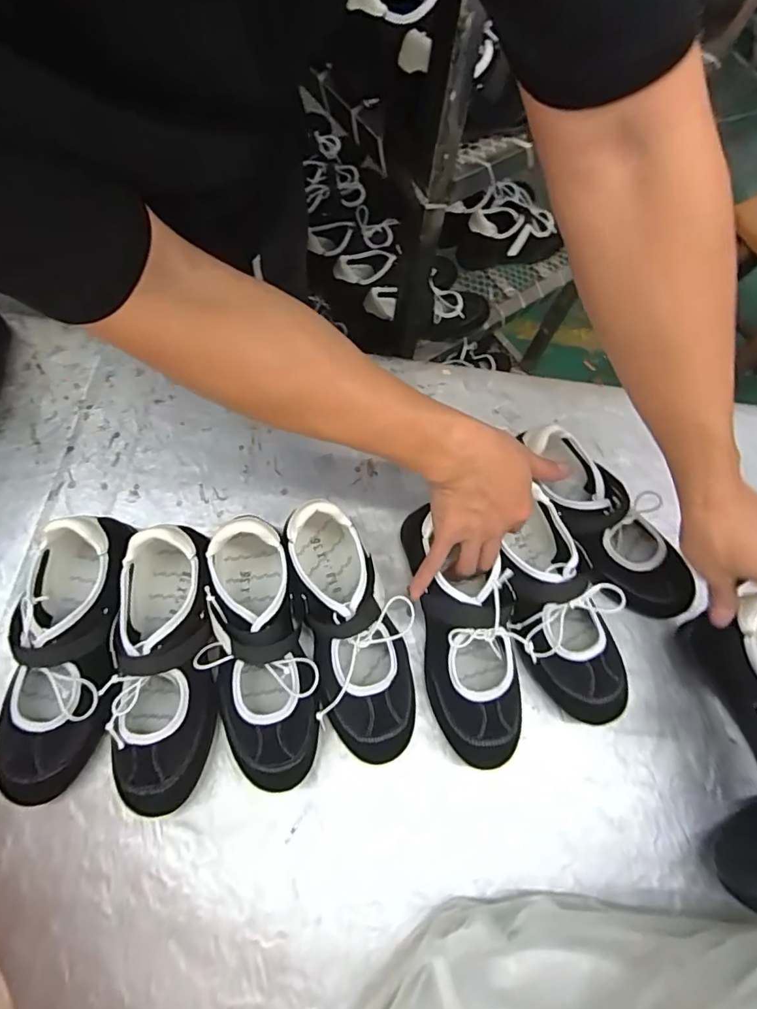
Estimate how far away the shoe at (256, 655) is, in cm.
45.4
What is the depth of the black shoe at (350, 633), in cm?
46.4
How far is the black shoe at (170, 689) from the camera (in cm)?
44.2
